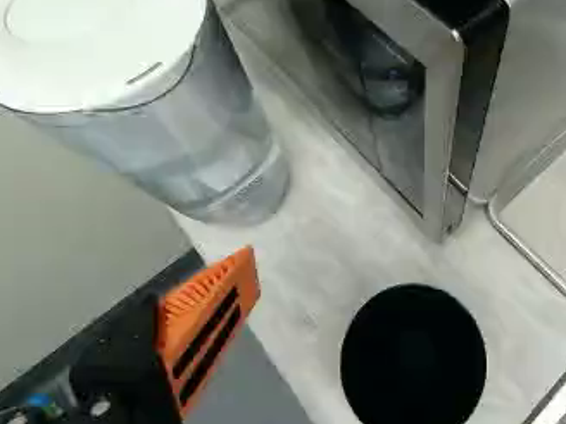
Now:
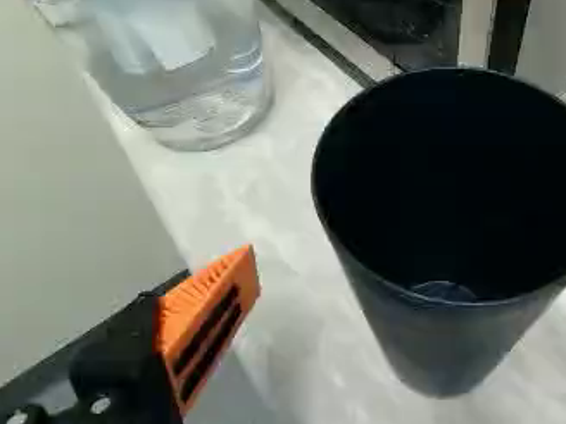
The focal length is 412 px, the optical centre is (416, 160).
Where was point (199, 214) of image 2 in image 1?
hidden
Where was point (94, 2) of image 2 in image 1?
[170, 180]
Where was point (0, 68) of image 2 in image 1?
hidden
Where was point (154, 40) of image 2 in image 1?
[208, 184]
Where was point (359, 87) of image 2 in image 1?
[353, 158]
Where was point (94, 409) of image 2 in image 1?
on the gripper
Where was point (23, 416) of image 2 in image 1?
on the gripper
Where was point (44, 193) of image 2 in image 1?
[80, 195]
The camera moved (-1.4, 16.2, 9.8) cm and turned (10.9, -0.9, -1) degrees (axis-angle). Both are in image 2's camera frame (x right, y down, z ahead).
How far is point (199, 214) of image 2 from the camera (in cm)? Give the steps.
Match in image 1: hidden, so can't triangulate
Estimated depth ≈ 30.2 cm
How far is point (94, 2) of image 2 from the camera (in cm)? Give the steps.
Match in image 1: (170, 180)
Lens distortion: small
With the camera's turn undone = (170, 180) rotated by (-10.9, 0.9, 1) degrees = (171, 255)
Parallax in y = 255 - 2 = 253 px
Pixels from centre = 255 - 160 = 95 px
Depth = (focal length · move down - pixels from centre · move ahead) / parallax = (412 · 16.2 - 95 · 9.8) / 253 = (6674.4 - 931) / 253 = 5743.4 / 253 = 22.7 cm
